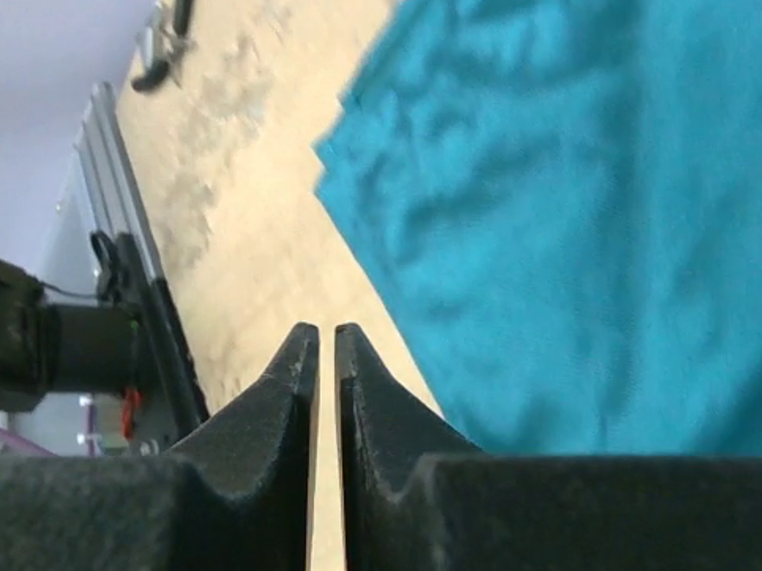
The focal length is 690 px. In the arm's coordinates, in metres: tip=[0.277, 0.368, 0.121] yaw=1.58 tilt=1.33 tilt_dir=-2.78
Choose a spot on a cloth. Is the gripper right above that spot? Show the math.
Cloth: pixel (652, 191)
Spot straight below the gripper: (593, 363)
Gap right in the picture ≈ 0.024 m
Gap up in the picture ≈ 0.048 m
Picture right, in the arm's axes = (cos(yaw), sin(yaw)) = (cos(1.58), sin(1.58)) = (-0.009, 1.000)
Picture up, in the arm's axes = (-sin(yaw), cos(yaw)) = (-1.000, -0.009)
Move = gap right · picture right + gap up · picture up = 0.024 · (-0.009, 1.000) + 0.048 · (-1.000, -0.009) = (-0.048, 0.024) m
New position = tip + move = (0.277, 0.368) + (-0.048, 0.024) = (0.229, 0.392) m
Distance to move = √((-0.048)² + 0.024²) = 0.054 m
Lined up (within 0.02 m)? 0.054 ≥ 0.02, so no
